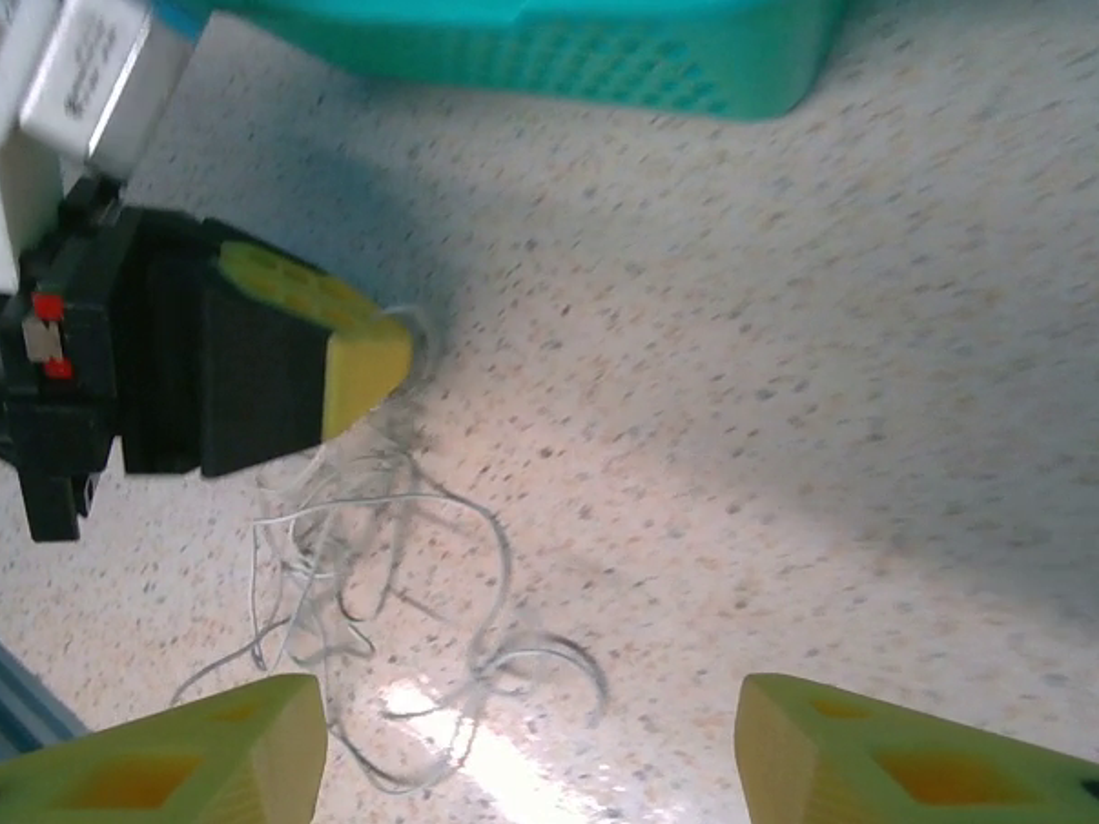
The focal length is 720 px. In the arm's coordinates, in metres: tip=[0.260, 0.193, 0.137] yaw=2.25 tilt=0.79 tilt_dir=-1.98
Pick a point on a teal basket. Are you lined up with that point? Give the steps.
Teal basket: pixel (731, 59)
Going straight down, the gripper lands at: (714, 650)
Error right in the image ~ 0.027 m
Error up in the image ~ 0.135 m
Image right, in the arm's axes = (cos(yaw), sin(yaw)) = (cos(2.25), sin(2.25)) = (-0.628, 0.778)
Image up, in the arm's axes = (-sin(yaw), cos(yaw)) = (-0.778, -0.628)
Move = error right * image right + error up * image up = 0.027 * (-0.628, 0.778) + 0.135 * (-0.778, -0.628) = (-0.122, -0.064) m
Goal = tip + move = (0.260, 0.193) + (-0.122, -0.064) = (0.138, 0.129) m
Length of the move = sqrt((-0.122)**2 + (-0.064)**2) = 0.138 m
Lined up (within 0.02 m)? 0.138 >= 0.02, so no
